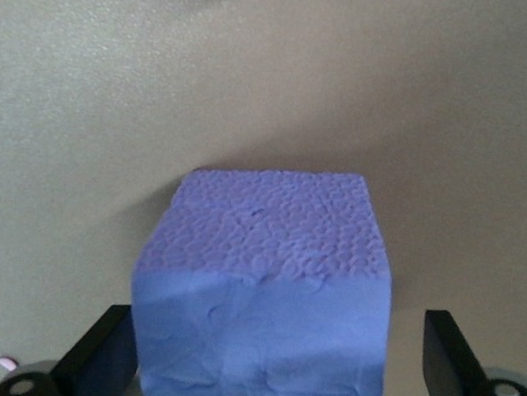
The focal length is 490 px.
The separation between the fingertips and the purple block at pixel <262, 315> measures 60 mm.
